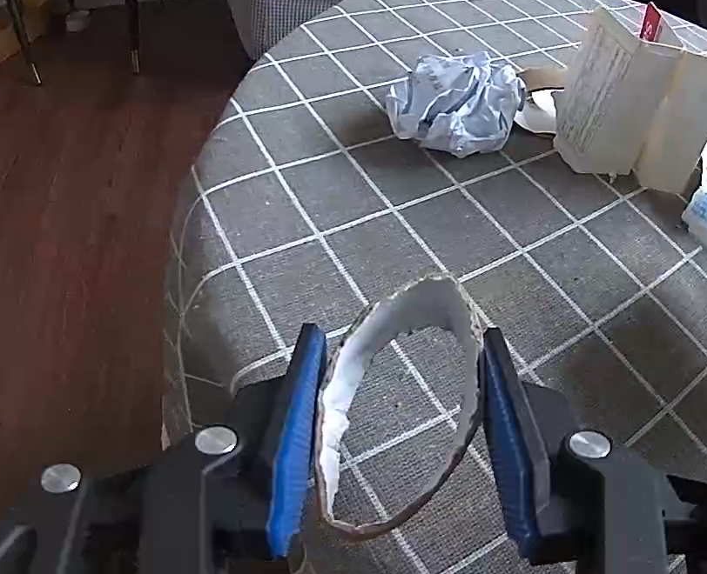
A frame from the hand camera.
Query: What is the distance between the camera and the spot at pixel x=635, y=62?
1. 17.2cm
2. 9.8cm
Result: 1. 17.2cm
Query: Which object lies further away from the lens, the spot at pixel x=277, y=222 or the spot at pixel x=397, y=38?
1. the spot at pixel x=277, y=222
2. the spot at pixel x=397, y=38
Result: 2. the spot at pixel x=397, y=38
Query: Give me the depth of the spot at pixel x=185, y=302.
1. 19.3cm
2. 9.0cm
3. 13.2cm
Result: 1. 19.3cm
